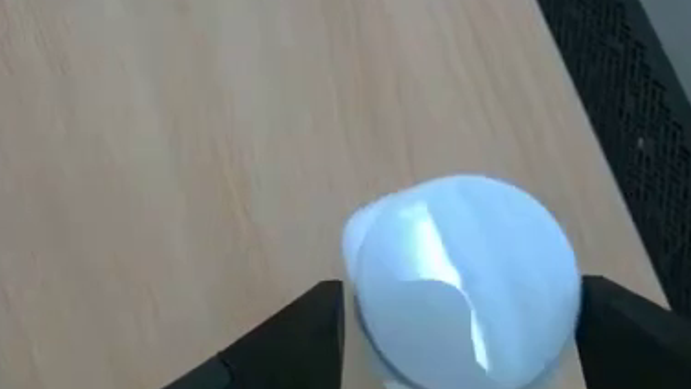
point (72, 199) depth (from camera): 7.6 inches
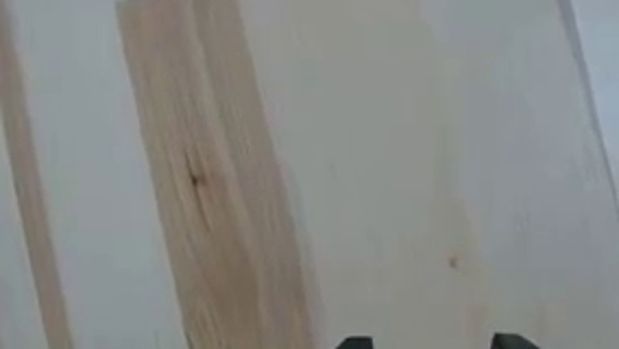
point (369, 319) depth (from camera): 8.2 inches
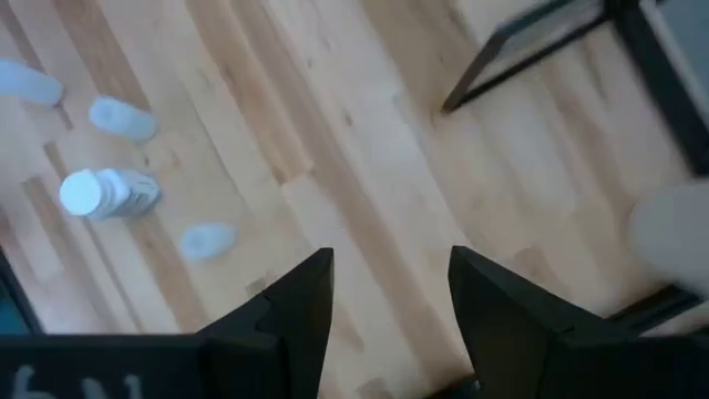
point (228, 142) depth (from camera): 15.9 inches
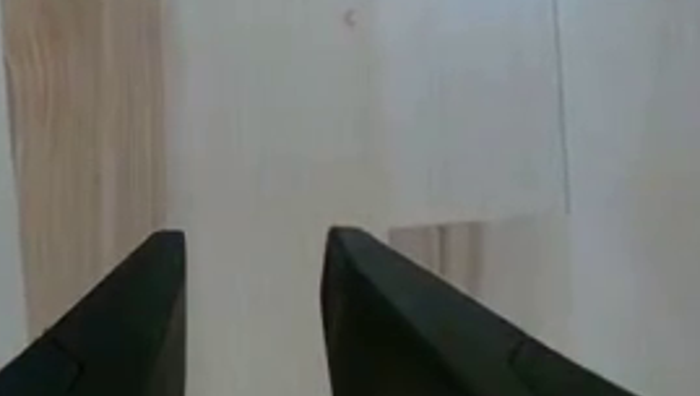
point (256, 162) depth (from camera): 8.1 inches
